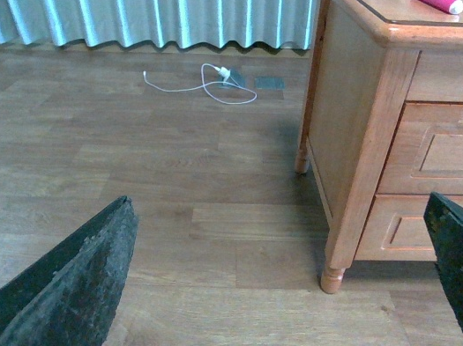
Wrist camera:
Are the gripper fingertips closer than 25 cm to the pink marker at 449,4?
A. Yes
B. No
B

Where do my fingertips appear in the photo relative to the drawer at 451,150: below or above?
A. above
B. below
B

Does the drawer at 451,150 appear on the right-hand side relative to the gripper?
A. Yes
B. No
A

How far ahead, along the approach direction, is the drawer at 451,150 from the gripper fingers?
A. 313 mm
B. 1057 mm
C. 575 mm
A

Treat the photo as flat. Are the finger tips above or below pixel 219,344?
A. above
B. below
A

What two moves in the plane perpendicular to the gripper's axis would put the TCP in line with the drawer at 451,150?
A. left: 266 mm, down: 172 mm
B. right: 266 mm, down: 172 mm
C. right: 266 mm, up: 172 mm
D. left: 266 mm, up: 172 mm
B

